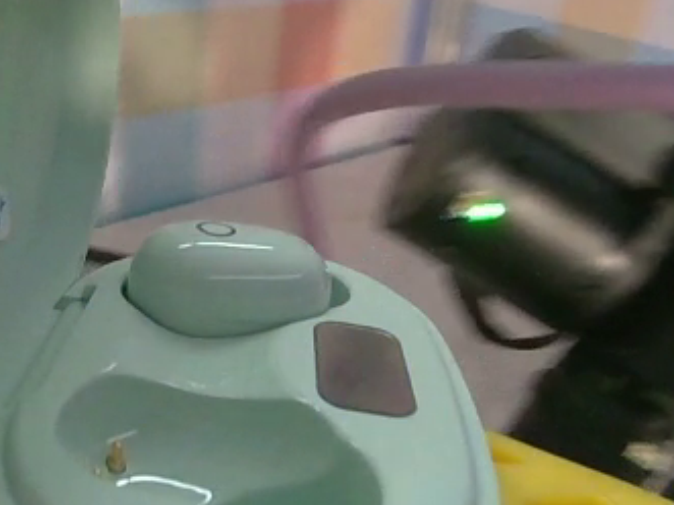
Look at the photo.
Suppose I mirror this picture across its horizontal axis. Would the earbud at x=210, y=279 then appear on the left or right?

Left.

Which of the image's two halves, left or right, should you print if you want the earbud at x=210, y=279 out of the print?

Right.

